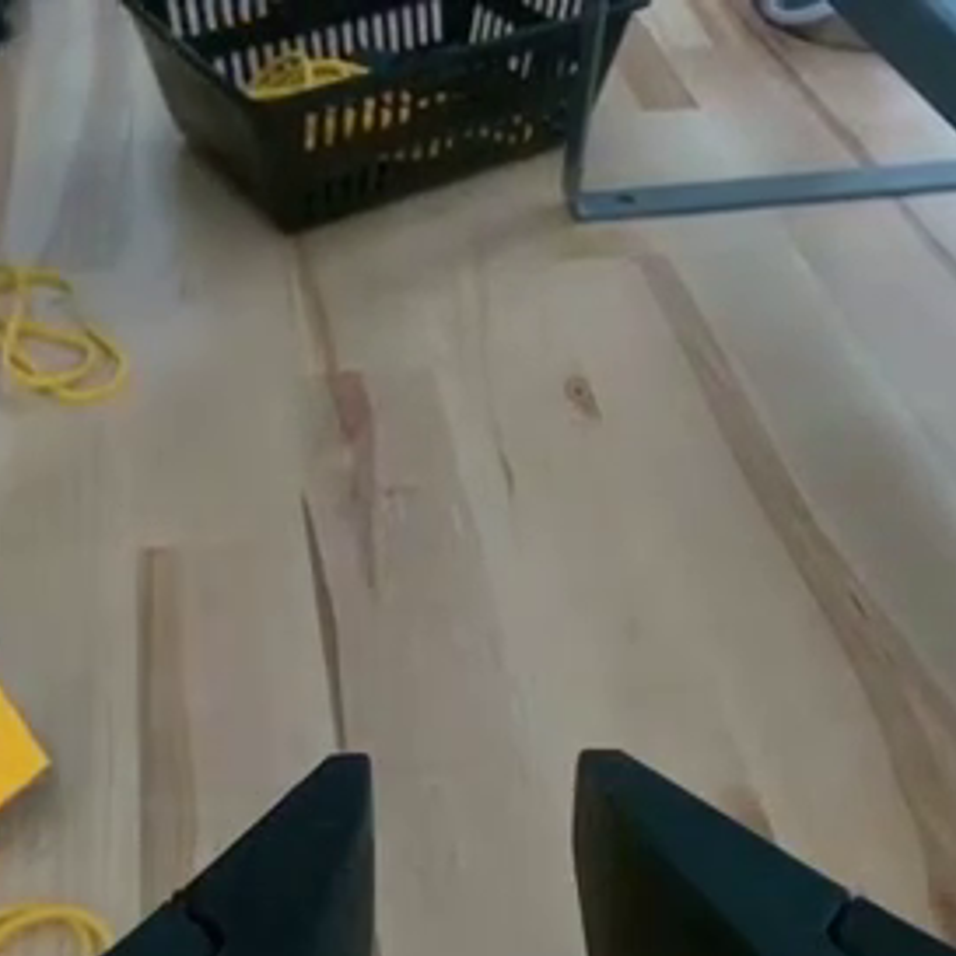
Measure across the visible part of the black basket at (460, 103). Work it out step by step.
True size: about 13.9 cm
Opposite edges: (173, 115), (572, 115)
Apparent size = 572 - 173 = 399 px
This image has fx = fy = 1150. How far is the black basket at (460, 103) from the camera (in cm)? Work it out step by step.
Depth = focal length * true size / apparent size = 1150 * 13.9 / 399 = 40.1 cm
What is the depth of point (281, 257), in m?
0.375
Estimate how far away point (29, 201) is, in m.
0.398
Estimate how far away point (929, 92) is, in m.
0.185
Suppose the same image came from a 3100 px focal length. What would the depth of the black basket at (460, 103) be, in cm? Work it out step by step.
Depth = focal length * true size / apparent size = 3100 * 13.9 / 399 = 108.0 cm
